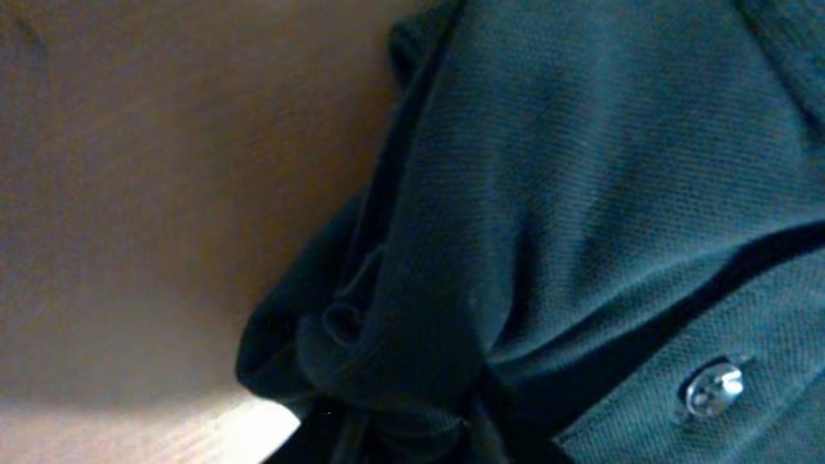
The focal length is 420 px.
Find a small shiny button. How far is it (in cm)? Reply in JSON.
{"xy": [713, 386], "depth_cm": 11.4}
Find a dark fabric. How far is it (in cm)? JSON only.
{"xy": [554, 193], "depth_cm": 9.0}
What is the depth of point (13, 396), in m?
0.083
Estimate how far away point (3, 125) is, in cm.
7.1
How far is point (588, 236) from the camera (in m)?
0.094
